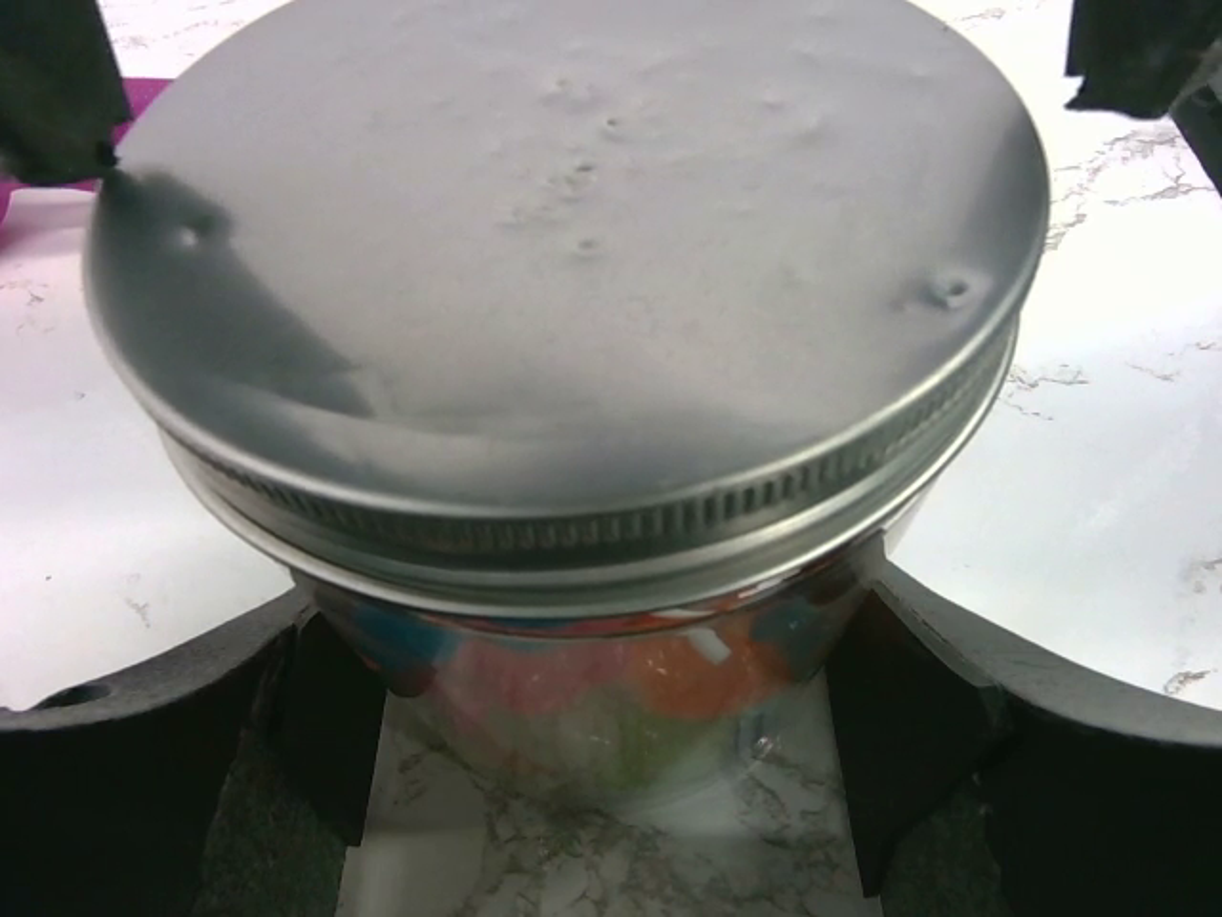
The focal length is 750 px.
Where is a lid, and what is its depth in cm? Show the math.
Pixel: (531, 306)
Edges: (94, 308), (1016, 308)
Span in the image = 1016 - 94 = 922 px
Real span ~ 6.6 cm
Distance from the camera = focal length * real span / span in the image = 750 * 6.6 / 922 = 5.4 cm
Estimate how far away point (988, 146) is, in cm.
6.2
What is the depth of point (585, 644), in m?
0.059
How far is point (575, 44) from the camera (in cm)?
7.3
